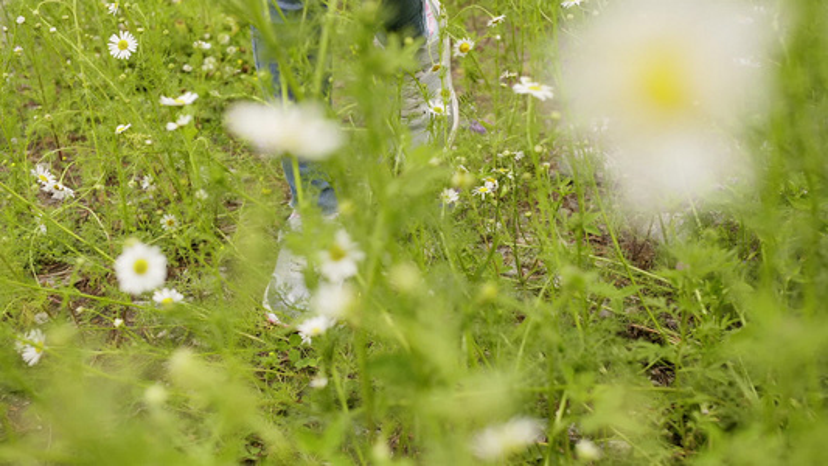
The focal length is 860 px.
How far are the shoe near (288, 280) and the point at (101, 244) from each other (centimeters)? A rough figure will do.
about 36 centimeters
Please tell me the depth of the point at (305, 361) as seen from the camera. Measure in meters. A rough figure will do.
about 1.16 meters
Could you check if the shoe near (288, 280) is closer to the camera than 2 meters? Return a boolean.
true
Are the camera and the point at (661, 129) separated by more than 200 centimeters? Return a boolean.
false
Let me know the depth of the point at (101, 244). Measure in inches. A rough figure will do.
about 56 inches
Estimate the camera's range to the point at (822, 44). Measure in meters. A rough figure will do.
about 0.77 meters
